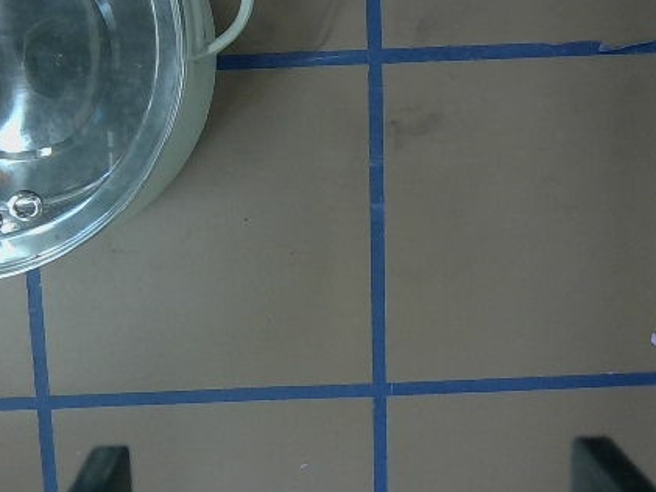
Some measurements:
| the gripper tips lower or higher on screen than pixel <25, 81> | Lower. |
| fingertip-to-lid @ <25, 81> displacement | 0.151 meters left, 0.095 meters up and 0.225 meters forward. |
